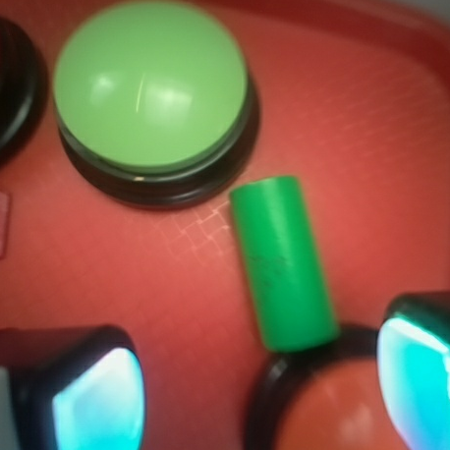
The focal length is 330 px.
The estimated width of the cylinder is 2.7 cm.
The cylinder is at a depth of 11.5 cm.
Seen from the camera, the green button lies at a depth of 11.3 cm.
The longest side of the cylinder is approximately 6.2 cm.
